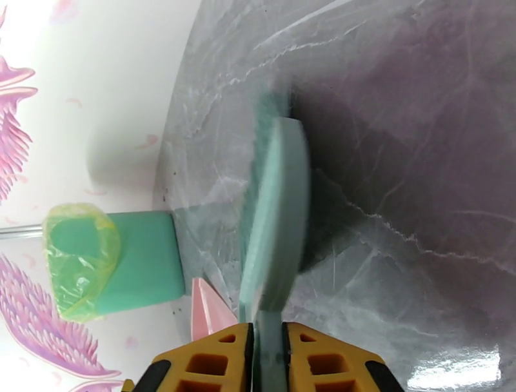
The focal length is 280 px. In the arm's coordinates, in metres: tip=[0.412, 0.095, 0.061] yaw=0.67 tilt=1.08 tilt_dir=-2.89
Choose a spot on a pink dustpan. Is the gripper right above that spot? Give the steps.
Pink dustpan: at (212, 316)
Going straight down, the gripper lands at: (365, 294)
Offset right in the picture ≈ -0.238 m
Offset up in the picture ≈ -0.137 m
Picture right, in the arm's axes = (cos(yaw), sin(yaw)) = (cos(0.67), sin(0.67)) = (0.784, 0.621)
Picture up, in the arm's axes = (-sin(yaw), cos(yaw)) = (-0.621, 0.784)
Move = offset right × picture right + offset up × picture up = -0.238 × (0.784, 0.621) + (-0.137) × (-0.621, 0.784) = (-0.102, -0.255) m
New position = tip + move = (0.412, 0.095) + (-0.102, -0.255) = (0.310, -0.160) m
Length of the move = √((-0.102)² + (-0.255)²) = 0.275 m
Lined up (within 0.02 m)? 0.275 ≥ 0.02, so no
